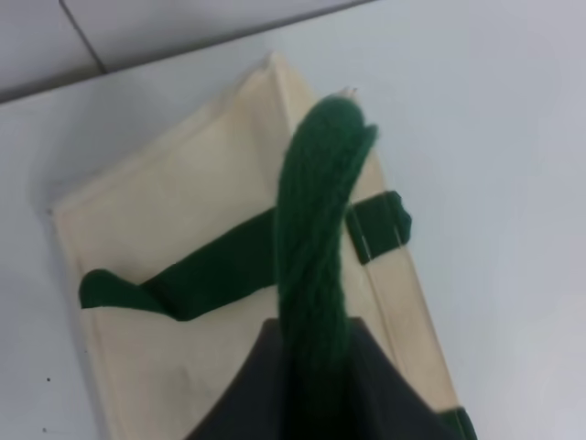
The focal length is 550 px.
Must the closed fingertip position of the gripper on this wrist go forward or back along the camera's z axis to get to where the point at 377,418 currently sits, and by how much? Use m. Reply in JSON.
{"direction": "back", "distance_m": 0.041}

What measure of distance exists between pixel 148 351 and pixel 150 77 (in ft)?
0.732

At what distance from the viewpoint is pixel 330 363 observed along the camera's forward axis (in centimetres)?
9.6

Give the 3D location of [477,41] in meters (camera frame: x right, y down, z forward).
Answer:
(0.143, -0.145, 0.448)

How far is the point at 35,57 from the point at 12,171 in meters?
0.116

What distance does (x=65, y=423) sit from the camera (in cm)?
41.2

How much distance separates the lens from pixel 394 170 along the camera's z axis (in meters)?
0.429

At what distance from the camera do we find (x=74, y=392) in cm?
41.7

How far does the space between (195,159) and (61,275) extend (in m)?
0.138

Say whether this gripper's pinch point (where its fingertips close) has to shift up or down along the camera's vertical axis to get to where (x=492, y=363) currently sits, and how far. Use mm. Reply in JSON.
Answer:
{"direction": "down", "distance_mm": 70}

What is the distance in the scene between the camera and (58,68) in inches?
20.43

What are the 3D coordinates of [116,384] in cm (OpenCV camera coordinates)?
(-13.1, 11.6, 40.5)

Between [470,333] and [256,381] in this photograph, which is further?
[470,333]

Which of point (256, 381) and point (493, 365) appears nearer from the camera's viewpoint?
point (256, 381)

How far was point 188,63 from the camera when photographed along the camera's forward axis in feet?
1.536

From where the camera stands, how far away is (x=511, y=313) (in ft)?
1.338

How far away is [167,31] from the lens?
19.58 inches

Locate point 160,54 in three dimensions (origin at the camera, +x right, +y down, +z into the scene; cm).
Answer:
(-12.9, -15.8, 52.3)

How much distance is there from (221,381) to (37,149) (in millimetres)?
241

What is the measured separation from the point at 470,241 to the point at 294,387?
34.3 centimetres

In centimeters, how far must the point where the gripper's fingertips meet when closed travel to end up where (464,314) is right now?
30.8

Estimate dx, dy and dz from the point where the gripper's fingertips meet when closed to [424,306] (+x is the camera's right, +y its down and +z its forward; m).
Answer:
(0.088, 0.030, 0.278)

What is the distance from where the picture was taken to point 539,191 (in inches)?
16.80

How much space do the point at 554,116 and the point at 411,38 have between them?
128 mm

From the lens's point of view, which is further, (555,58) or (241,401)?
(555,58)
